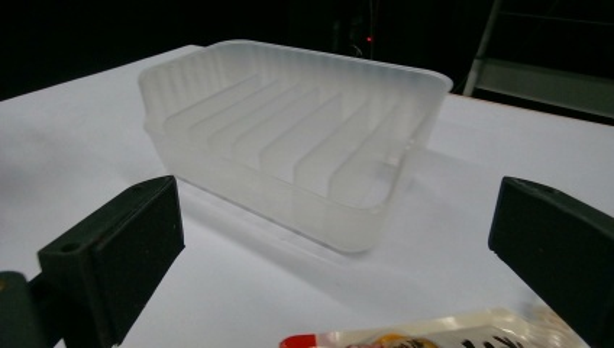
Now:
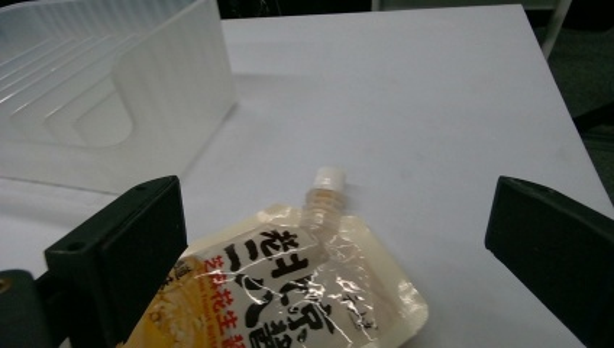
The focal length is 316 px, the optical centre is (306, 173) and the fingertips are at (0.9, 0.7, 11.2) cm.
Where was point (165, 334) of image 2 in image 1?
out of view
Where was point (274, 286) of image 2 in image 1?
out of view
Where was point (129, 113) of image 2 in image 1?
[392, 184]
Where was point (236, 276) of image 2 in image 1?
out of view
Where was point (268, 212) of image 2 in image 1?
[493, 313]
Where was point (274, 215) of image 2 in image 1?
[498, 317]
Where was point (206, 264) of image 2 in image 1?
out of view
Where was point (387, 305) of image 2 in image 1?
out of view
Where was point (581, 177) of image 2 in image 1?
out of view
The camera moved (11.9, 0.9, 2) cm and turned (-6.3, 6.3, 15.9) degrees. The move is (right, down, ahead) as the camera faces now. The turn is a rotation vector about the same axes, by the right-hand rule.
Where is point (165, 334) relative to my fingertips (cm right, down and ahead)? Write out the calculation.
In image 1: out of view, so can't triangulate
Depth by eye: about 12.4 cm
Right of the camera = (x - centre x) * depth / focal length = (165 - 306) * 12.4 / 316 = -5.5 cm
Down from the camera = (y - centre y) * depth / focal length = (334 - 173) * 12.4 / 316 = 6.3 cm
Offset = (right, down, depth) - fingertips = (-5.5, 6.3, 12.4) - (0.9, 0.7, 11.2) = (-6.4, 5.6, 1.2) cm
Between the fingers? no
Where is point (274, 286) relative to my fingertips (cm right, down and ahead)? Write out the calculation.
In image 1: out of view, so can't triangulate
Depth by eye: about 13.7 cm
Right of the camera = (x - centre x) * depth / focal length = (274 - 306) * 13.7 / 316 = -1.4 cm
Down from the camera = (y - centre y) * depth / focal length = (286 - 173) * 13.7 / 316 = 4.9 cm
Offset = (right, down, depth) - fingertips = (-1.4, 4.9, 13.7) - (0.9, 0.7, 11.2) = (-2.3, 4.2, 2.5) cm
Between the fingers? no
